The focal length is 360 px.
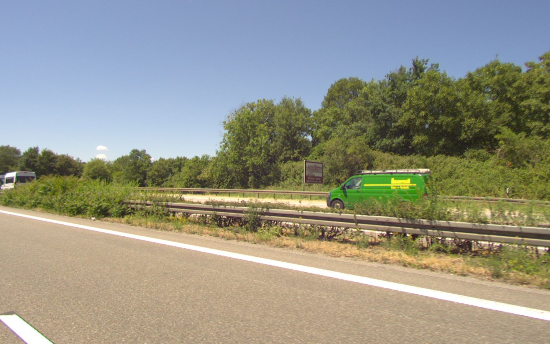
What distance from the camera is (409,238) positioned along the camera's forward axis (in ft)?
23.9

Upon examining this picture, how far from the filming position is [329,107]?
47610 millimetres

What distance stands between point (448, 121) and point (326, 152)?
14.2 metres

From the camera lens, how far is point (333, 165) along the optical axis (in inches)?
1419

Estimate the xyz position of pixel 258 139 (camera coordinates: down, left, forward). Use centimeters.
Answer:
(-396, 211, 4542)

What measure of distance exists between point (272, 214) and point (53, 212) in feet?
40.5

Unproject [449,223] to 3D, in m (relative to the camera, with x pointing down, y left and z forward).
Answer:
(0.93, -3.24, 6.87)

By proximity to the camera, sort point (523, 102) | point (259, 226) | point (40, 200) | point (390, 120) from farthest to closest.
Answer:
point (390, 120) → point (523, 102) → point (40, 200) → point (259, 226)

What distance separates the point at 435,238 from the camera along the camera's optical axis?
6.83m

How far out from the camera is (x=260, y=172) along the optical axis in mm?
44942

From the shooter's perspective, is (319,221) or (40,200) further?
(40,200)

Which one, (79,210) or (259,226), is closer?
(259,226)

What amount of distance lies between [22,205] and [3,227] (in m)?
10.3

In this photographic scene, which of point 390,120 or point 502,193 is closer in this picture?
point 502,193

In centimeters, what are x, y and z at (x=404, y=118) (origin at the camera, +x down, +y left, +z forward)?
(-525, -1296, 3700)

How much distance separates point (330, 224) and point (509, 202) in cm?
349

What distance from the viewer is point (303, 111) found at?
175 feet

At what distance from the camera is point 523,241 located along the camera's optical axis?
6.18 m

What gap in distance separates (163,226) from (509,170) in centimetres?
2616

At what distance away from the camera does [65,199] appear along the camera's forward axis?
59.3 feet

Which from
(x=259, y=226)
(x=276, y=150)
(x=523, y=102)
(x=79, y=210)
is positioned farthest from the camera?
(x=276, y=150)

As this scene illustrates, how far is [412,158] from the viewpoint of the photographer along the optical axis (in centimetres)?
3239

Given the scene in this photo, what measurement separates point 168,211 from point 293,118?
128 ft
